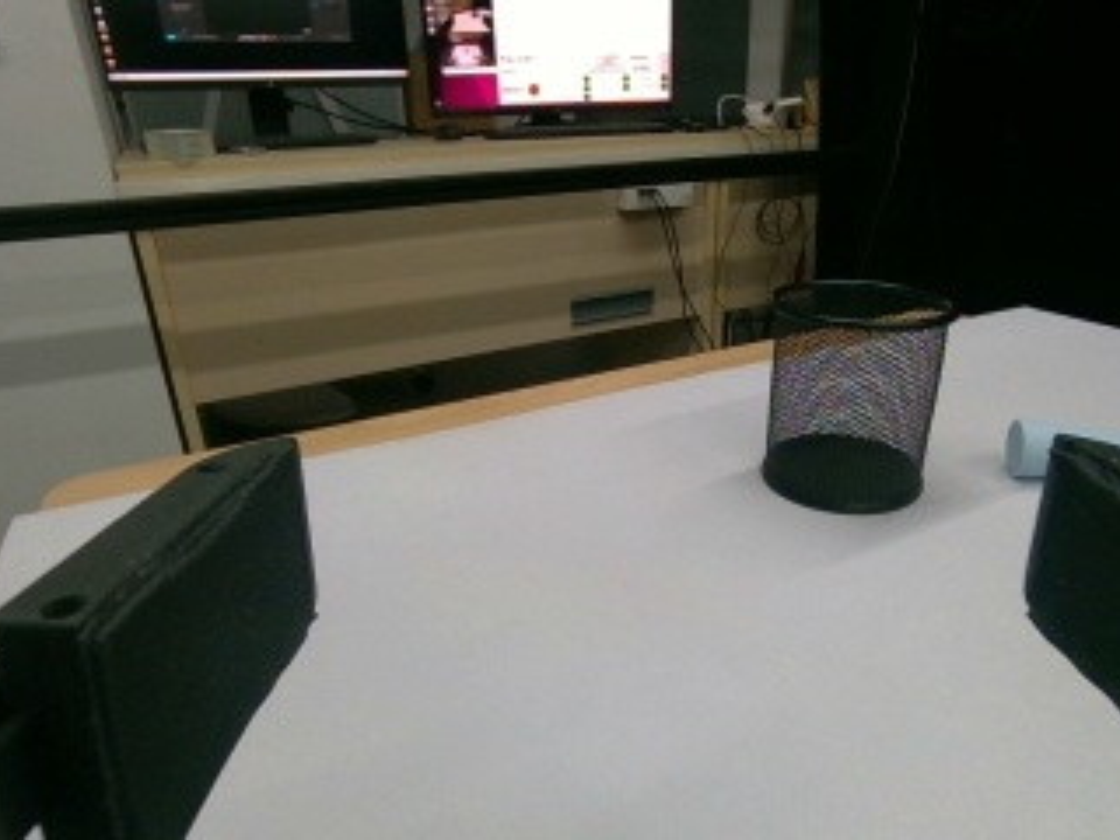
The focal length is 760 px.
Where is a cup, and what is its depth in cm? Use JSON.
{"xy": [855, 397], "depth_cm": 35.2}
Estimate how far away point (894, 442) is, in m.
0.361
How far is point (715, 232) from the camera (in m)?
1.747
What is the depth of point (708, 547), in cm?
34.9
